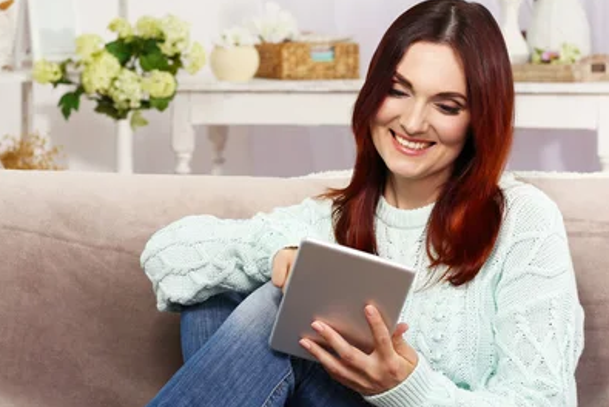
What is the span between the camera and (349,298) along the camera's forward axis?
1500 mm

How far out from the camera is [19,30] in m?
3.80

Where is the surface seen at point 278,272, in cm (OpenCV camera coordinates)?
(-3, 9, 171)

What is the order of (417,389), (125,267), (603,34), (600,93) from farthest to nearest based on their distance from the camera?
(603,34)
(600,93)
(125,267)
(417,389)

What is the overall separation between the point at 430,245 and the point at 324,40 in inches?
78.6

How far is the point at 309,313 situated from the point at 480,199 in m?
0.33

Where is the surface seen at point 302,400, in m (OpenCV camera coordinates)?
(0.00, 0.25, 1.67)

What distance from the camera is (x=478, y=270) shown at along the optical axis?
67.4 inches

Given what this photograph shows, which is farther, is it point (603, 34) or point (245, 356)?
point (603, 34)

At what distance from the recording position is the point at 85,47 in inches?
139

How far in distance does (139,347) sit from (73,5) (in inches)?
80.0

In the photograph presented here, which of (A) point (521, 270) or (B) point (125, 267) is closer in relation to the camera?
(A) point (521, 270)

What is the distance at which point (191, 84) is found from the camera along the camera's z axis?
144 inches

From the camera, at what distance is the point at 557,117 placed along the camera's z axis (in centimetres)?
340

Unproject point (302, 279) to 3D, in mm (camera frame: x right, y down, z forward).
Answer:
(-2, 88, 1497)

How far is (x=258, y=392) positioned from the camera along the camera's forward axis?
5.28 ft

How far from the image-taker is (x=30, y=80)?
374cm

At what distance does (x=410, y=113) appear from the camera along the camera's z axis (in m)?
1.74

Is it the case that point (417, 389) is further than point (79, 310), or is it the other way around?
point (79, 310)

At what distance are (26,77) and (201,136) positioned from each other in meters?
0.87

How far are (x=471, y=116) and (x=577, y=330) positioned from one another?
0.32 meters

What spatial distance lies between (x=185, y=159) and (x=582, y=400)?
202 centimetres

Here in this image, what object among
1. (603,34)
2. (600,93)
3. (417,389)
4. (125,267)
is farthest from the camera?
(603,34)
